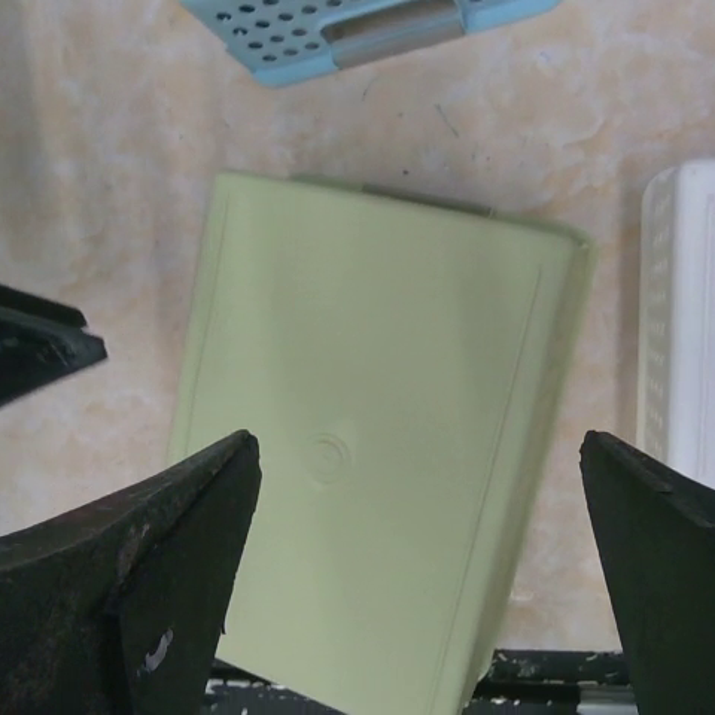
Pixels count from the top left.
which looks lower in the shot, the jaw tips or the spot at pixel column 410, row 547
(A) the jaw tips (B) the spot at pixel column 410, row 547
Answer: (B)
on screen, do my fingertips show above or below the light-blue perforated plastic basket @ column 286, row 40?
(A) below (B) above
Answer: (A)
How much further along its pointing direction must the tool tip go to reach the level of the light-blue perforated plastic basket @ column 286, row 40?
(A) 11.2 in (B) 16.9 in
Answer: (A)
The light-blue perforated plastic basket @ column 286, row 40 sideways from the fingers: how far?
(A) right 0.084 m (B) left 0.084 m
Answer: (B)
